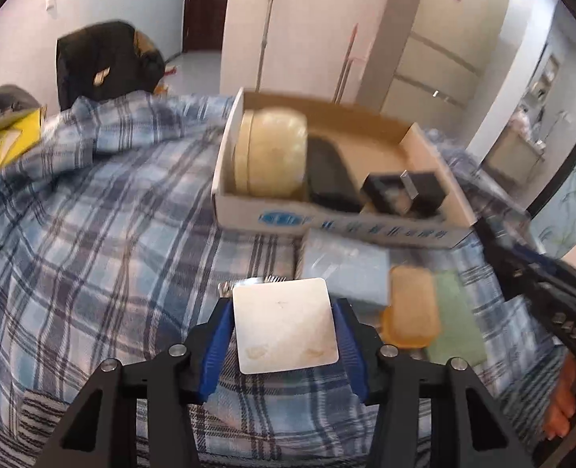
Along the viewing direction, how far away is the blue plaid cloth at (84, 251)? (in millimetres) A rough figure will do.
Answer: 145
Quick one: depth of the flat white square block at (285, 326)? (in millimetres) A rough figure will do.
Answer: 109
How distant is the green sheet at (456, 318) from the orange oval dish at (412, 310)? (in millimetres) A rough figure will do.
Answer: 62
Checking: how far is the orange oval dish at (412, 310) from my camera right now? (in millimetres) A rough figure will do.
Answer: 144
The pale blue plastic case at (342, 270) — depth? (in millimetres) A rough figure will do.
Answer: 156
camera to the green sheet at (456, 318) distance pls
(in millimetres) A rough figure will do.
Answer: 160
